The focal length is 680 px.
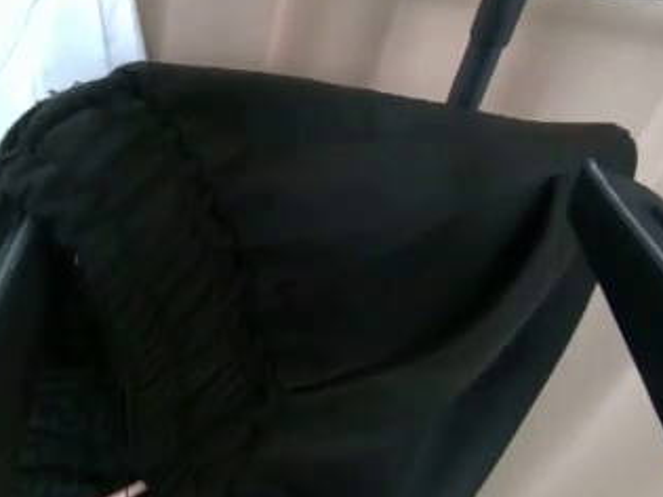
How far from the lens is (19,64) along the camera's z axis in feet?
1.619

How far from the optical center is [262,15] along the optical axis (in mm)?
592

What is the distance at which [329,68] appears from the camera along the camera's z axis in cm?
63.2

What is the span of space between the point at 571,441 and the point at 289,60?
67.0 centimetres

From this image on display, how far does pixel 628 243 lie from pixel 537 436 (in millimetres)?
939

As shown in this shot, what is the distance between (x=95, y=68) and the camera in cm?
55.2

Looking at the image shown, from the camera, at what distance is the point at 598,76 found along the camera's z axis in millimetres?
610

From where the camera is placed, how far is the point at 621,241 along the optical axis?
136 millimetres

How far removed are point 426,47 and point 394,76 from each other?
40 mm

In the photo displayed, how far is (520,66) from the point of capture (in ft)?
2.054

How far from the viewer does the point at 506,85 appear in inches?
25.06

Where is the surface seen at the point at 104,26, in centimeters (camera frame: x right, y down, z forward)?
(-18.9, -18.4, 54.3)

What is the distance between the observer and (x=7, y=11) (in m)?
0.461

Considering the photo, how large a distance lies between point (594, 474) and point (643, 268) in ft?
3.419

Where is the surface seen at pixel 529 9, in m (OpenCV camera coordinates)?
(0.167, -0.204, 0.586)

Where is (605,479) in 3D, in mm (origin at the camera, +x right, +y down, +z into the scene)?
(408, 346, 1076)
